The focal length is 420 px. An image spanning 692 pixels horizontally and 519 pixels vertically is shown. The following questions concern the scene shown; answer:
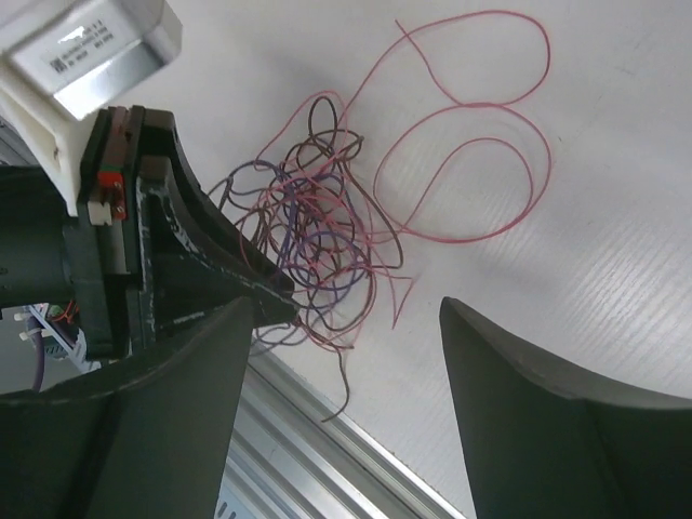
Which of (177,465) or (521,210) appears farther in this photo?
(521,210)

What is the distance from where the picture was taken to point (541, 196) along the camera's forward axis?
0.804ft

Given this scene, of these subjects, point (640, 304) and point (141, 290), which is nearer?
point (141, 290)

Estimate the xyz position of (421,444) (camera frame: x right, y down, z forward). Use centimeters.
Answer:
(4.9, 12.6, 28.4)

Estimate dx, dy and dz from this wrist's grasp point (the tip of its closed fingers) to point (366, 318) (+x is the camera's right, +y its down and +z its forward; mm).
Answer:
(13, 24, 145)

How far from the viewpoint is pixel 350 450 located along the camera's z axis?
30.5cm

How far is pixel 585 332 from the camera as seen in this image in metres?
0.24

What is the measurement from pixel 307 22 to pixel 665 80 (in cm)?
22.5

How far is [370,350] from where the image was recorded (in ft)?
0.96

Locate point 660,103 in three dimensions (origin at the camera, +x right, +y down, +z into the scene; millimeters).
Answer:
(163, -81, 221)

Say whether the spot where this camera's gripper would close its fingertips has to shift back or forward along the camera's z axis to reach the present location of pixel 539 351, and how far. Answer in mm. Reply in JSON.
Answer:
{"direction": "back", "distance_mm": 54}

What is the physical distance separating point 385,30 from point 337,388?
249 mm

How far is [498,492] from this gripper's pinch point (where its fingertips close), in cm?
7.4

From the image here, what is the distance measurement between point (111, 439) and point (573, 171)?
251 millimetres

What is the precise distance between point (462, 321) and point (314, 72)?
0.24 metres

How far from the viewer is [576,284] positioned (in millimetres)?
239

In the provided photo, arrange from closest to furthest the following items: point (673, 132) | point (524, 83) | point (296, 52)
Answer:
1. point (673, 132)
2. point (524, 83)
3. point (296, 52)

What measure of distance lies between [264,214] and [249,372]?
0.13m

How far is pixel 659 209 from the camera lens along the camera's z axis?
0.729 feet

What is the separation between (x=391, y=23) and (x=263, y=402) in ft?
0.95

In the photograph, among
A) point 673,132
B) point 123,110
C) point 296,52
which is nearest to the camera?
point 123,110

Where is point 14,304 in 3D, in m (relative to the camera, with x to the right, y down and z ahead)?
(-0.132, 0.019, 0.165)

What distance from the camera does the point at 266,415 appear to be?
33.2cm

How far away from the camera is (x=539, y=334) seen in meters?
0.25

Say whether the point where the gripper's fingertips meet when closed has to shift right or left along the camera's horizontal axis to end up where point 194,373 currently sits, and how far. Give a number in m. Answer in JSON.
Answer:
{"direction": "left", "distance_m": 0.033}

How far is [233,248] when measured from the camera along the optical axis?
20.7 centimetres

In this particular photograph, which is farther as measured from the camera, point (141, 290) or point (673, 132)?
point (673, 132)
